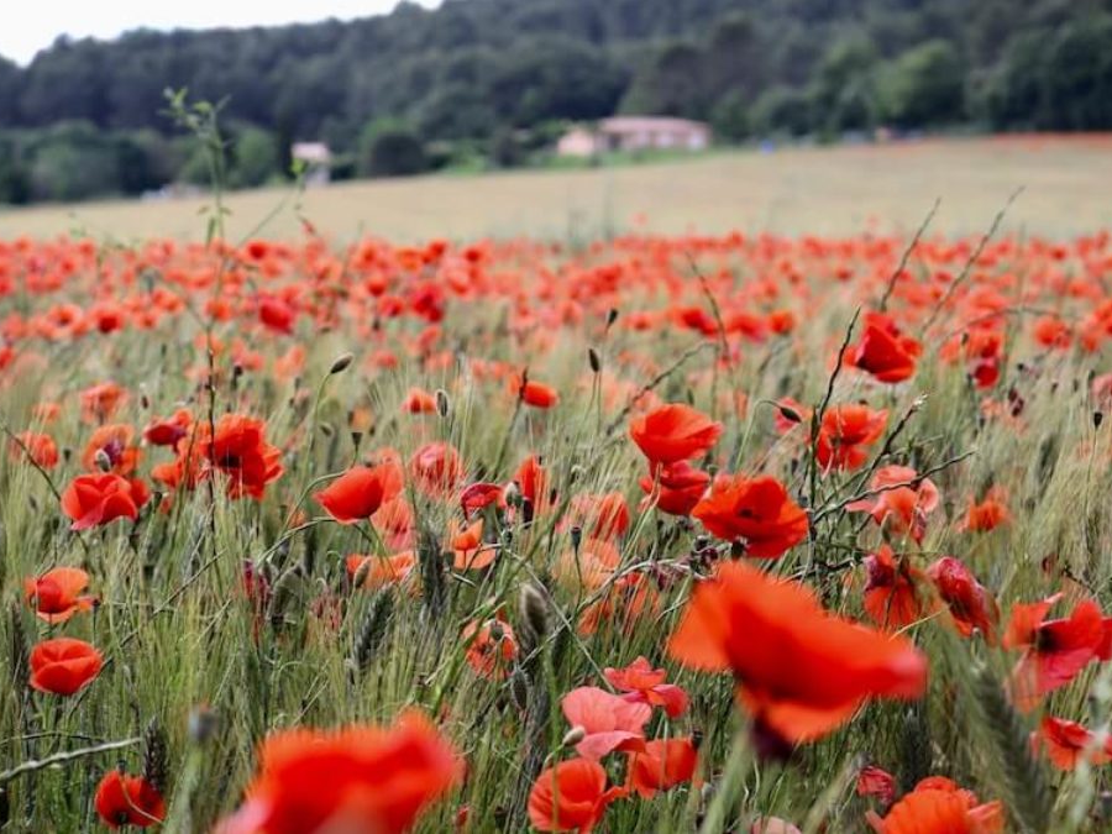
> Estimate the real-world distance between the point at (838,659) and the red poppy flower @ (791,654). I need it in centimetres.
2 cm
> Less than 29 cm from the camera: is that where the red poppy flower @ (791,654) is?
no
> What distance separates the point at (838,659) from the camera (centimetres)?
51 cm
